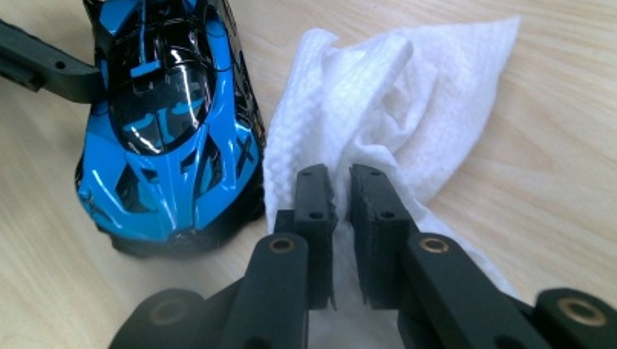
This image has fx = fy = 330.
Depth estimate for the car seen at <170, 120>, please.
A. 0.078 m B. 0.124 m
B
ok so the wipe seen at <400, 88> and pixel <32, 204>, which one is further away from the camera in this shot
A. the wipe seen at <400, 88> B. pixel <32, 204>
B
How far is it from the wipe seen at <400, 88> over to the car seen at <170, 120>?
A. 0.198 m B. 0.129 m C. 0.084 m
C
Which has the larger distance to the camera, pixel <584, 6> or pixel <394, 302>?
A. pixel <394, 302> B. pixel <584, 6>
B
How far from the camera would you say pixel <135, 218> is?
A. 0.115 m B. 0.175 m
A
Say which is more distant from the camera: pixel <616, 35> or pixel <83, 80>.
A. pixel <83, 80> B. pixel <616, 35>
B
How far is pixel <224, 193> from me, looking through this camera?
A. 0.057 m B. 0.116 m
B
